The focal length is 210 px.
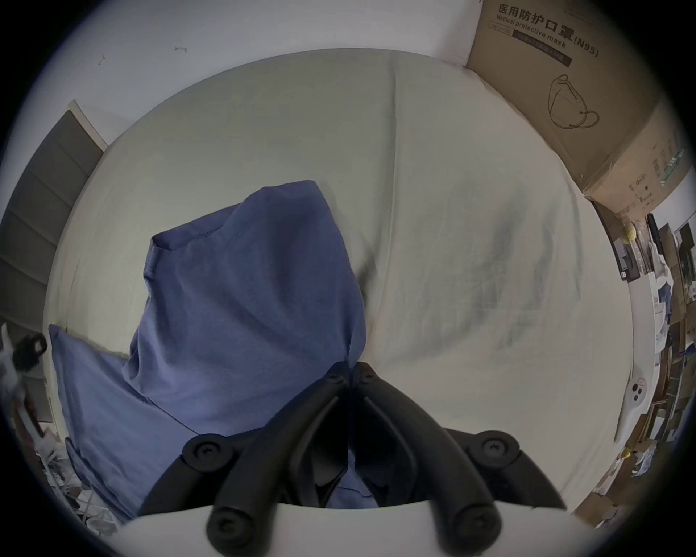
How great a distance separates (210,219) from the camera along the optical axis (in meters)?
0.146

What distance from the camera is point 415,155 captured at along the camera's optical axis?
16.5 centimetres

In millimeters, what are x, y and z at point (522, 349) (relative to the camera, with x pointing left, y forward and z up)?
(-131, 113, -53)

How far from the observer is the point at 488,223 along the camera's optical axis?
143 mm

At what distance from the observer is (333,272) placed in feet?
0.442

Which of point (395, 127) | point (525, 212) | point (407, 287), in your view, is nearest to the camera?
point (407, 287)

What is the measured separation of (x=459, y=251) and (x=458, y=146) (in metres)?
0.137

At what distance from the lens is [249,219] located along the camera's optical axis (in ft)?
0.465

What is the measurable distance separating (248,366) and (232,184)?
156 mm

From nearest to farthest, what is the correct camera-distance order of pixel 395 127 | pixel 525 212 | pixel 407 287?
1. pixel 407 287
2. pixel 525 212
3. pixel 395 127

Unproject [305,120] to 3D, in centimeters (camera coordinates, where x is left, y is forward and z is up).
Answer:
(4.7, 18.5, 17.8)

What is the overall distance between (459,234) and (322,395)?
0.140 m

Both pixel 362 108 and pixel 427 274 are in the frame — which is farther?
pixel 362 108

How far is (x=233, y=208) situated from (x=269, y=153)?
69mm

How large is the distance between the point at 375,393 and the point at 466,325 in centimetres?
8.2

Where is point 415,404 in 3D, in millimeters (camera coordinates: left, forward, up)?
(-26, 68, -49)

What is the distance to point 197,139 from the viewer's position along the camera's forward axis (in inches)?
7.49

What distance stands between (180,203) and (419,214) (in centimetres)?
22.3

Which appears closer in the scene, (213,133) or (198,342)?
(198,342)

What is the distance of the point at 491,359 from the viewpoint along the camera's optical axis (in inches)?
4.41

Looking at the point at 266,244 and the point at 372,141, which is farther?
the point at 372,141

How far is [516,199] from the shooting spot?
6.06 inches

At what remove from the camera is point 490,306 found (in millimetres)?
123
